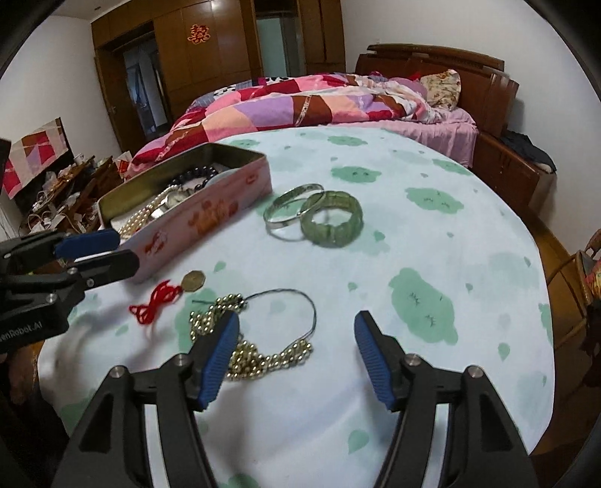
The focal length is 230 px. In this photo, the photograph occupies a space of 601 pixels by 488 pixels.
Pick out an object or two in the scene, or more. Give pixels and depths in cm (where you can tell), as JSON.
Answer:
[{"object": "green bracelet", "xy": [334, 234]}, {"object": "gold bead necklace", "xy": [262, 357]}, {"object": "silver bangle", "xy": [276, 222]}, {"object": "patchwork quilt", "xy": [300, 101], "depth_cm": 87.0}, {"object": "tin", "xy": [203, 217], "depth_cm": 21.4}, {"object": "round table", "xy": [431, 225], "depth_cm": 19.8}]

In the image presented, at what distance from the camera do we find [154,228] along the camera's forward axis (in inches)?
6.94

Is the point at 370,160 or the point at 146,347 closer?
the point at 146,347

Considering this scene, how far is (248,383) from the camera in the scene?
12.0cm

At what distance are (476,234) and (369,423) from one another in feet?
0.657

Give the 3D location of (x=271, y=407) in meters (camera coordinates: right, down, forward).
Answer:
(-0.013, 0.085, 0.109)

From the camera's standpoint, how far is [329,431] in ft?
0.312

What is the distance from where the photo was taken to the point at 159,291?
0.553ft

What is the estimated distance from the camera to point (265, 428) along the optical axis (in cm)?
9.9

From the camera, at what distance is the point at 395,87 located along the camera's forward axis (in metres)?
1.054

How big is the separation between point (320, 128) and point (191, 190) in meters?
0.288

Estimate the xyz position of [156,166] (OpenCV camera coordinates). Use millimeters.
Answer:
(-196, -128, 269)

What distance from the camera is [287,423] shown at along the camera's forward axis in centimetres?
10.1

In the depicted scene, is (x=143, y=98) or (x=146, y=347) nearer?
(x=146, y=347)

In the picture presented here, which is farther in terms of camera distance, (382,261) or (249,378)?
(382,261)

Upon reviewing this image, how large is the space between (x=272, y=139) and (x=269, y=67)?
3.814 metres

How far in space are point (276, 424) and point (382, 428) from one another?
0.189 ft

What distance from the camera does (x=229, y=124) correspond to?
810 mm
